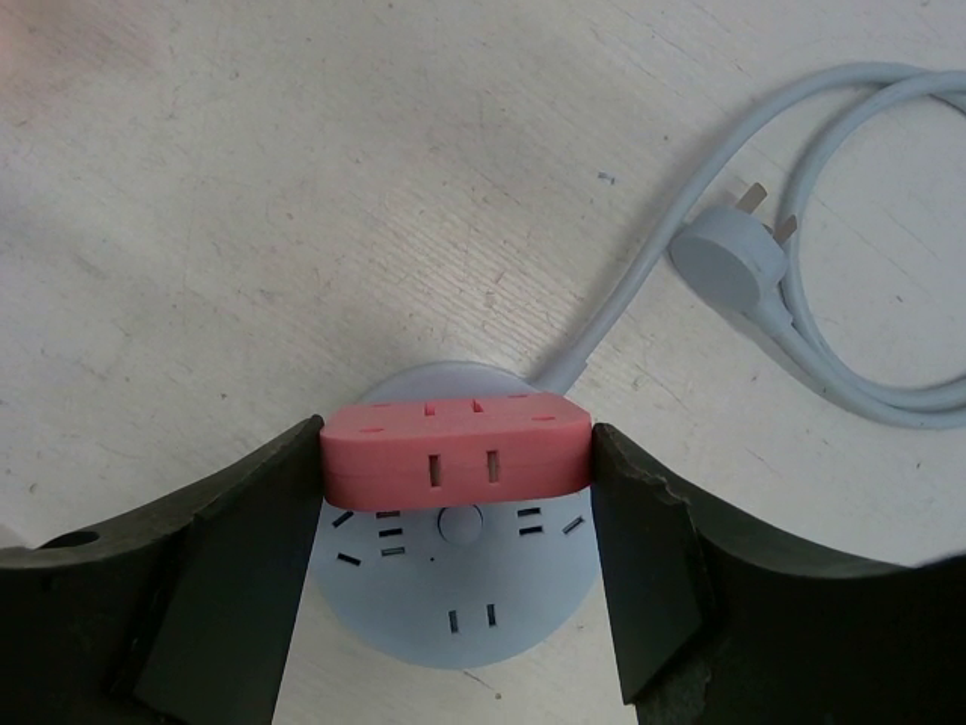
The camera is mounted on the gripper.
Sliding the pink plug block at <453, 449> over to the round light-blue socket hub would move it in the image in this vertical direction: down.
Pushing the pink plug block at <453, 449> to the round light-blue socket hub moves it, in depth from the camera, farther
